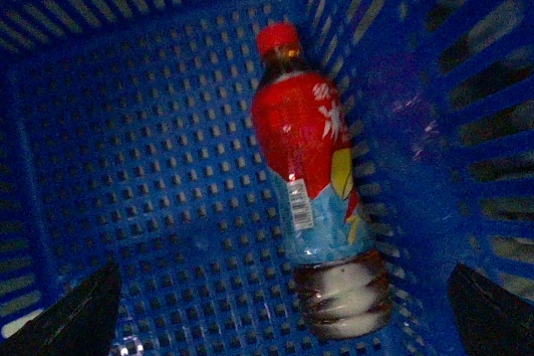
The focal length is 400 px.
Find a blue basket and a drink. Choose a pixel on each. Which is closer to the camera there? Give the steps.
Blue basket: at (94, 70), depth ≈ 33.9 cm
Drink: at (300, 126), depth ≈ 26.7 cm
Depths: 26.7 < 33.9
Answer: drink
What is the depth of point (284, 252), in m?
0.322
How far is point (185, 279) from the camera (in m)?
0.329
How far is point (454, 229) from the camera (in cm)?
19.9
